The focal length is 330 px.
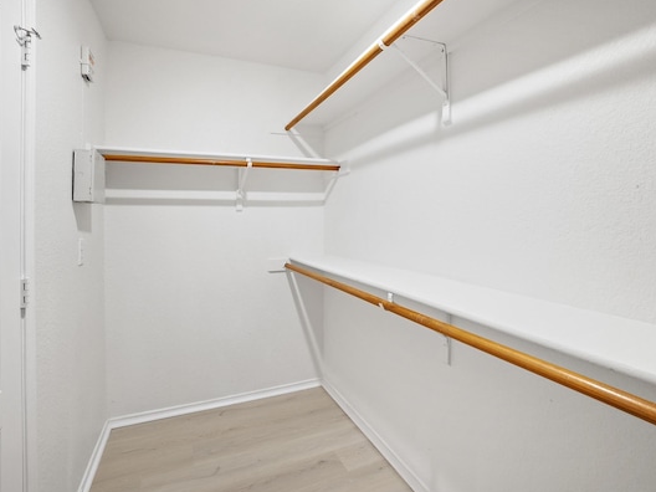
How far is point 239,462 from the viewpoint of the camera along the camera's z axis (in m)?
1.76

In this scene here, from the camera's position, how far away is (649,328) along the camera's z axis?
76 centimetres

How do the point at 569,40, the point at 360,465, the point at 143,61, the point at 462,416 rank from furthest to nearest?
the point at 143,61, the point at 360,465, the point at 462,416, the point at 569,40

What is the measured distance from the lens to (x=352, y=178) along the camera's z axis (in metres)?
2.16

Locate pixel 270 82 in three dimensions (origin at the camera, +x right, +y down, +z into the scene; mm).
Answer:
(-415, -1173, 2402)

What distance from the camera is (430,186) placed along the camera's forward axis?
4.85 ft

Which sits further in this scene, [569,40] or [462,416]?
[462,416]

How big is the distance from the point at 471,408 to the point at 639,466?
1.74ft

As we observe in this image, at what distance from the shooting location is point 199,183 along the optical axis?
7.32 feet

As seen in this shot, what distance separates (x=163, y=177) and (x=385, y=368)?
180cm

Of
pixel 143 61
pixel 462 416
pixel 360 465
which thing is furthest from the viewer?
pixel 143 61

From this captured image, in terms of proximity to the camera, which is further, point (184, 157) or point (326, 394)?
point (326, 394)

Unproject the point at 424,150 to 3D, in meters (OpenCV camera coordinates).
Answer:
(0.44, -0.43, 1.51)

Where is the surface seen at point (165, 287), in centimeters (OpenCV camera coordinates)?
(-106, 27, 219)

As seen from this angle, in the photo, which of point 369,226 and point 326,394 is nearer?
point 369,226

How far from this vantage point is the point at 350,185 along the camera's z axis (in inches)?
85.7

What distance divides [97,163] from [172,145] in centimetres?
70

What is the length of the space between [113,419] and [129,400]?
133 mm

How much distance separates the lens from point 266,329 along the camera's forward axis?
2.45 m

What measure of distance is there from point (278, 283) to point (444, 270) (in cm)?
138

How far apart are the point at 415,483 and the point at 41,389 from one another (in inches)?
61.5

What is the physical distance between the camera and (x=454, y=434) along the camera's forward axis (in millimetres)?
1354

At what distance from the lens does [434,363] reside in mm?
1463
